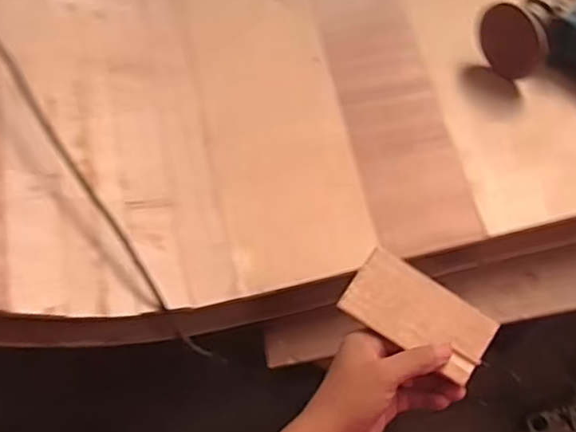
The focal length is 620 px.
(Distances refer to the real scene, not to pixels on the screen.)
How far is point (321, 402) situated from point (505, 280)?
355mm

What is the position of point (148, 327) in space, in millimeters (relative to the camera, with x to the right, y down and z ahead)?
(-150, 125, 707)

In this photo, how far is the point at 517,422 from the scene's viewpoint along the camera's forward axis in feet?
4.54

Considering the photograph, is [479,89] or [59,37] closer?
[479,89]

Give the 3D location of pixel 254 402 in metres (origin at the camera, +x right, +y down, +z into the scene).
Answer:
(-0.083, 0.467, 1.534)

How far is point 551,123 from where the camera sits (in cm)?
73.3

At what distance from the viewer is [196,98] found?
832 mm

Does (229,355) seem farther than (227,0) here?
Yes

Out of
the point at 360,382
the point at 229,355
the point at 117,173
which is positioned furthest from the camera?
the point at 229,355

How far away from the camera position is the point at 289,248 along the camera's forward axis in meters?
0.70

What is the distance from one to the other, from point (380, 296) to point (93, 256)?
13.29 inches

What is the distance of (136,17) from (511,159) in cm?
52.0

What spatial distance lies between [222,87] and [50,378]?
101.5 cm

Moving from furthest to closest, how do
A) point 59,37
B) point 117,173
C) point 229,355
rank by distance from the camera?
point 229,355 → point 59,37 → point 117,173

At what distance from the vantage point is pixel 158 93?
0.83m

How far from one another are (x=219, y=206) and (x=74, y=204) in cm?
15.3

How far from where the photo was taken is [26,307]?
634 millimetres

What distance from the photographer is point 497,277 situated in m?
0.73

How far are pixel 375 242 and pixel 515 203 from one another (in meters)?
0.17

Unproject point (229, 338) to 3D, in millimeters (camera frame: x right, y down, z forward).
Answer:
(-140, 304, 1543)

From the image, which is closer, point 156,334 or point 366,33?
point 156,334

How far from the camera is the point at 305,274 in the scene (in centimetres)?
68.1

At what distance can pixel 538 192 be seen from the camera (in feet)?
2.28
